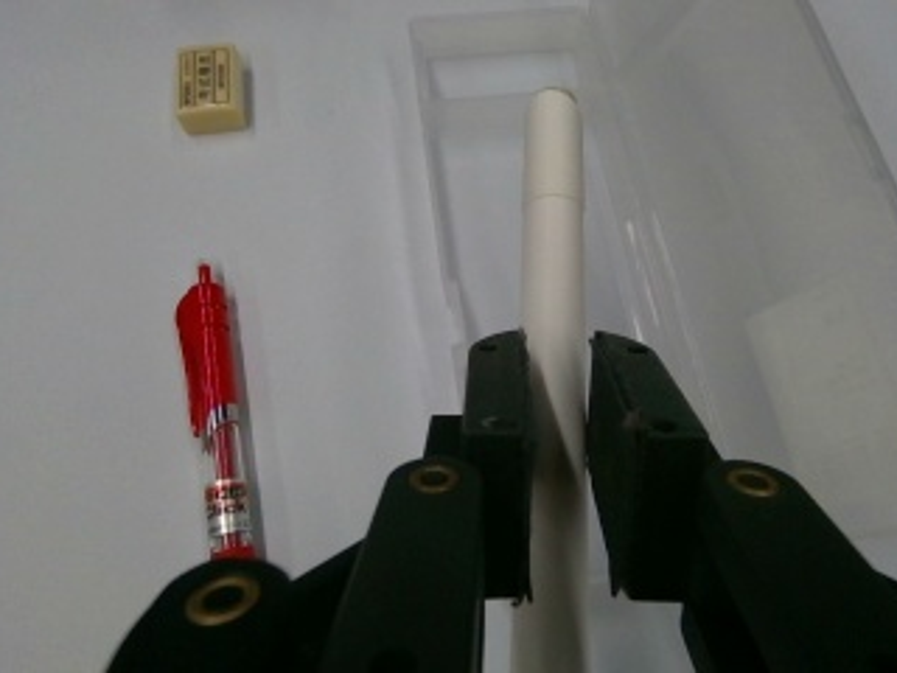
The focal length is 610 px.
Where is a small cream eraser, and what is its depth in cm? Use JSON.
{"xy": [208, 77], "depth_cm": 23.0}
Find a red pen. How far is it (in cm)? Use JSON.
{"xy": [200, 315], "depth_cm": 19.7}
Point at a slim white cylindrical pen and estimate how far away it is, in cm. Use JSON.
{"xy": [559, 391], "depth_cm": 9.2}
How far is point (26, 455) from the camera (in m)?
0.188
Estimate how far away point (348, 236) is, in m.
0.222
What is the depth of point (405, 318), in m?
0.211
